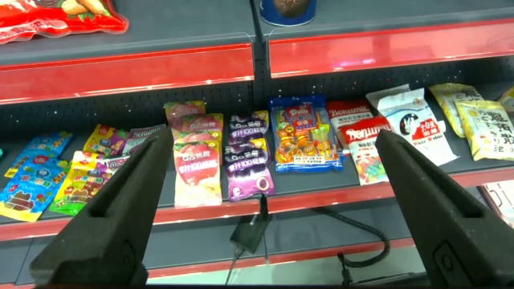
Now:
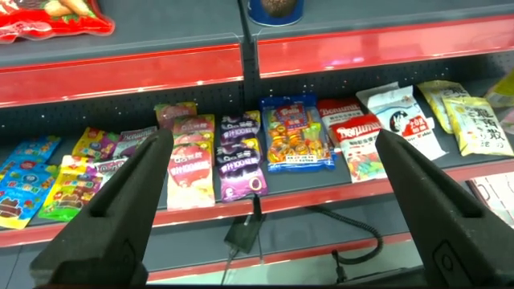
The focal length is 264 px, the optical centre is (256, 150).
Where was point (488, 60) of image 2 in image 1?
[503, 63]
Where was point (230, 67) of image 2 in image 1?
[241, 66]
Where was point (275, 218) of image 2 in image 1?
[280, 219]
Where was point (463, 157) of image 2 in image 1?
[475, 162]
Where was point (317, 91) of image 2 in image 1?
[326, 92]
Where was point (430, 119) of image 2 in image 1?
[442, 122]
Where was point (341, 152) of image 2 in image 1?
[350, 154]
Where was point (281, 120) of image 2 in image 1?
[290, 120]
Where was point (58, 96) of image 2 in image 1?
[70, 93]
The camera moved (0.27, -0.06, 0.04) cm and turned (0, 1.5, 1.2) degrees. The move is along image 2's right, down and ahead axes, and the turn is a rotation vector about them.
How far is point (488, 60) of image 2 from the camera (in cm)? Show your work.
In image 1: (503, 63)
Lens distortion: small
With the camera's turn undone = (503, 63) rotated by (0, -1.5, -1.2) degrees = (489, 60)
Parallax in x = 489 - 488 = 1 px, too small to triangulate
Depth by eye: about 79.2 cm
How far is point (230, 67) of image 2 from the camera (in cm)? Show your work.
In image 1: (241, 66)
Lens distortion: small
With the camera's turn undone = (241, 66) rotated by (0, -1.5, -1.2) degrees = (232, 66)
Parallax in x = 232 - 230 = 2 px, too small to triangulate
Depth by eye: about 29.3 cm
